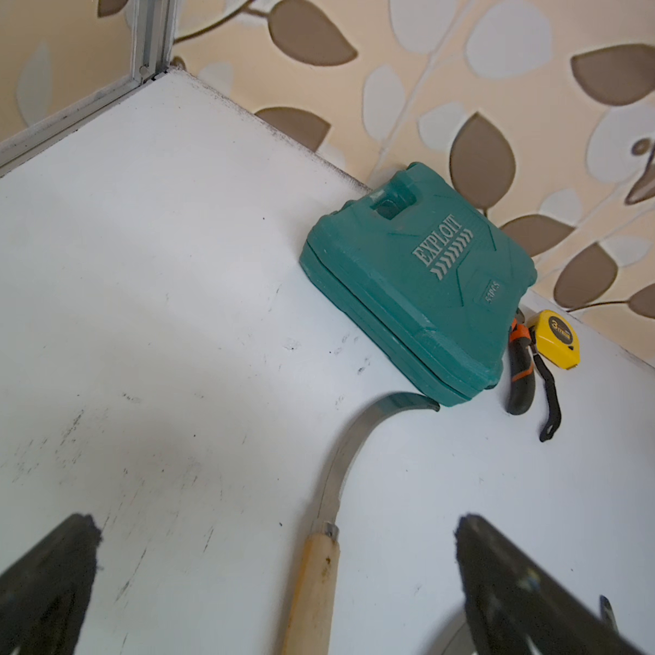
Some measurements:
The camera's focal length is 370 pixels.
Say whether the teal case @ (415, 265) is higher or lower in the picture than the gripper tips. higher
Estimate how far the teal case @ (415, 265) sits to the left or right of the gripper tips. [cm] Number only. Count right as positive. 12.3
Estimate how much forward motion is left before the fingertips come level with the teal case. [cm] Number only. 25.2
